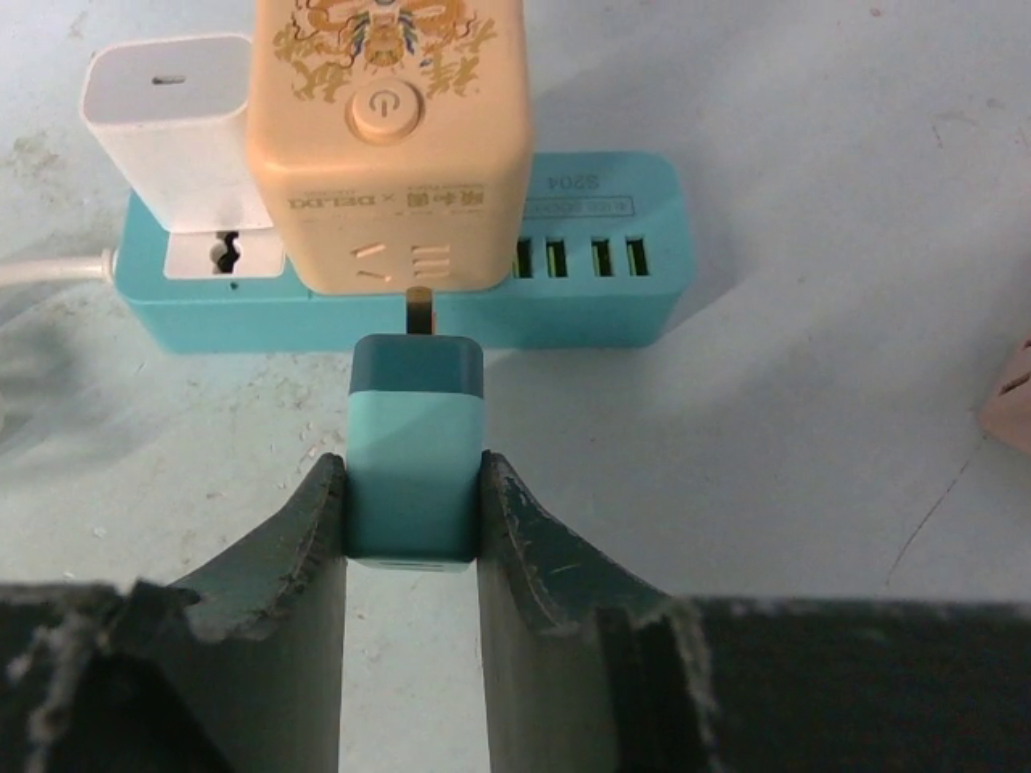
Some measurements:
From the camera's view, which side of the white charger at (178, 136) faces away from the teal plug at (414, 453), left or right, so a sideways reach there won't hit the teal plug at (414, 453)?
left

Is it untrue that the worktop at (777, 485) is not right of the white charger at (178, 136)?
yes

Suppose the orange cube adapter at (392, 145) is centered in the frame; which way should the camera turn to center the worktop at (777, 485) instead, right or left?
right

When the orange cube adapter at (392, 145) is pulled away from the teal power strip at (582, 290), which side of the orange cube adapter at (392, 145) goes first, right or left?
left

